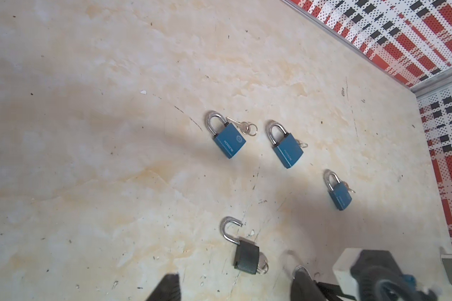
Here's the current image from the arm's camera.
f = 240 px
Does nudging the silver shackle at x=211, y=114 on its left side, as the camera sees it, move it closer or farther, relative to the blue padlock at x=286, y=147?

closer

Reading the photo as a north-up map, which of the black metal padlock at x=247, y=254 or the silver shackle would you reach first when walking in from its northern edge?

the silver shackle

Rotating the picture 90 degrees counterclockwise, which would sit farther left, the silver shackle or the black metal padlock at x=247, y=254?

the silver shackle

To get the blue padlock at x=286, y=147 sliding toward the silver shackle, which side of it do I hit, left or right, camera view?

right

